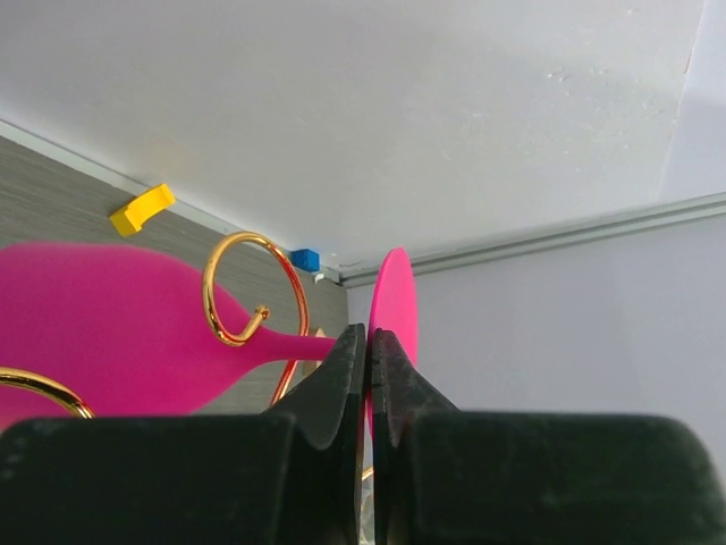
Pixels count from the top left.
From the viewpoint of this photo, the spot at (718, 324) is 29.3 inches away.
Between the spot at (104, 266) and the spot at (184, 212), the one closer to the camera is the spot at (104, 266).
The depth of the spot at (667, 43) is 16.9 inches.
The spot at (472, 167) appears at a camera distance of 24.4 inches.
